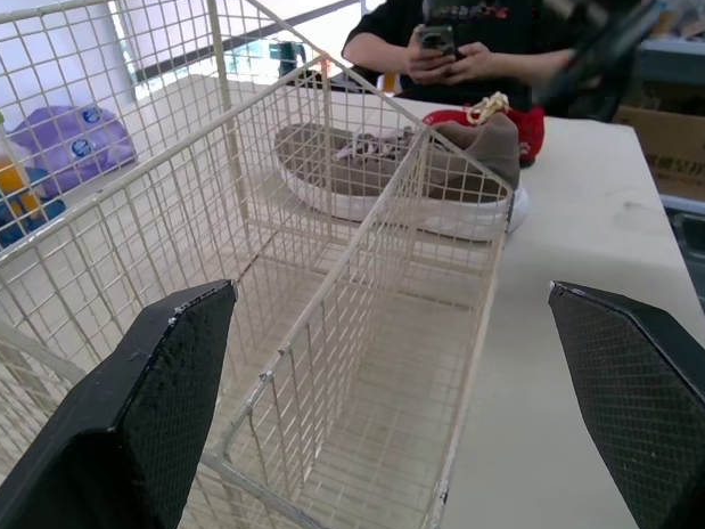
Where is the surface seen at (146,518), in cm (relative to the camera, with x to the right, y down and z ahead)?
(-2.9, 3.6, 6.2)

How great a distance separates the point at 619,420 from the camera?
0.075 m

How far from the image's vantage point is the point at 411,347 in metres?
0.339

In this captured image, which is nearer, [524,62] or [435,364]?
[435,364]

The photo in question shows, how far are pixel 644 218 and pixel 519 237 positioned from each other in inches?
6.12

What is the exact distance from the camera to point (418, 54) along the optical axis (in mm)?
828

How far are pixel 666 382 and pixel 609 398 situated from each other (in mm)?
16

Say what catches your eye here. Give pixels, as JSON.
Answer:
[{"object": "table", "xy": [589, 261]}]

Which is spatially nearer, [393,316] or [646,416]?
[646,416]

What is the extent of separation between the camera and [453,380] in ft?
1.038

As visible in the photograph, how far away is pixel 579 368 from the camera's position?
89mm

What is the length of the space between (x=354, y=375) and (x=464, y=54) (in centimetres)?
74.0

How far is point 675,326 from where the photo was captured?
7.0cm

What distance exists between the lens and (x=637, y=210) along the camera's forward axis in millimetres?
495

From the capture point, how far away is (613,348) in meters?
0.076

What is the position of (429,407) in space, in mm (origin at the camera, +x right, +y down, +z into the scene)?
(51, 95, 300)

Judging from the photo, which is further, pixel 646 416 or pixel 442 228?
pixel 442 228

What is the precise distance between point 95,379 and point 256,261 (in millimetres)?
343
